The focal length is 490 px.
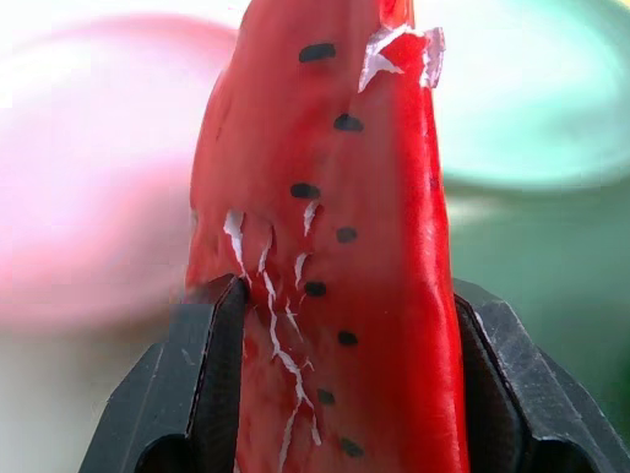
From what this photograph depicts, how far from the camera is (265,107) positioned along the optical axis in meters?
0.097

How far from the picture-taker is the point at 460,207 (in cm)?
22.6

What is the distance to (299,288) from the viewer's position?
9.0cm

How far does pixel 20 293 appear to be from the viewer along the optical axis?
0.185 metres

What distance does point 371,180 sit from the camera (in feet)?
0.231

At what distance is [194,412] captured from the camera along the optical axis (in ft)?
0.202

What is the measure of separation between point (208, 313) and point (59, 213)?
0.167 m

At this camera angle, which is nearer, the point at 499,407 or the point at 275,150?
the point at 499,407

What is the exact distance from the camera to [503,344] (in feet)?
0.226

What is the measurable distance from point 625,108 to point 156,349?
11.32 inches

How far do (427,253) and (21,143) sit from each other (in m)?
0.250

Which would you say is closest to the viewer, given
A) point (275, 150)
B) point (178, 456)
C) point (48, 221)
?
point (178, 456)

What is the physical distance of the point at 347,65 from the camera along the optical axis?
7.5 cm

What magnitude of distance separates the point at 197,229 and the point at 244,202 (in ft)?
0.115

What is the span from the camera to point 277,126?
0.093 metres

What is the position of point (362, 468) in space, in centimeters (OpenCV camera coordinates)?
(0.7, 3.6, 7.4)

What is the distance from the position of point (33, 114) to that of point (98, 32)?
66 millimetres

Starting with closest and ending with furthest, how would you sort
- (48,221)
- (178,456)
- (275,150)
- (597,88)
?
(178,456), (275,150), (48,221), (597,88)

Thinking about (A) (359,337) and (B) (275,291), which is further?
(B) (275,291)

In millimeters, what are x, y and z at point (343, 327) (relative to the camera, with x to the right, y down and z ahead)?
(4, 14, 76)

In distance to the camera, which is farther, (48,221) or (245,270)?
(48,221)

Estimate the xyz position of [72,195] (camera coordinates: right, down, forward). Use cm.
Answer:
(-11.5, -2.0, 22.3)

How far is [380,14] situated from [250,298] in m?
0.062
